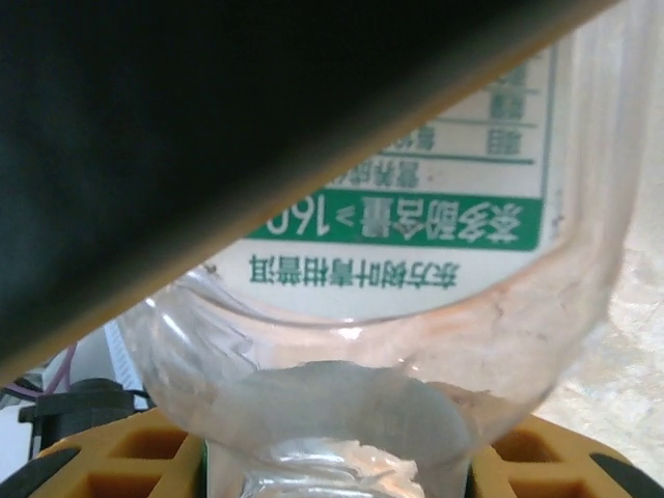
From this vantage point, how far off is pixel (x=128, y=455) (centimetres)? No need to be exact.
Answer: approx. 6 centimetres
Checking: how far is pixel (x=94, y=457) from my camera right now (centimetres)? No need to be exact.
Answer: approx. 6 centimetres
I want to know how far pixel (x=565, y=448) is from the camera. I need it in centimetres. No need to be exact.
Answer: approx. 6 centimetres
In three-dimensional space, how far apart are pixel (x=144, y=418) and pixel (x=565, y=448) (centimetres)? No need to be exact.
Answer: approx. 7 centimetres
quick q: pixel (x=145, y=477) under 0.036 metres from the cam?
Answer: no
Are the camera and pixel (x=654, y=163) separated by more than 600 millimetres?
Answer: no
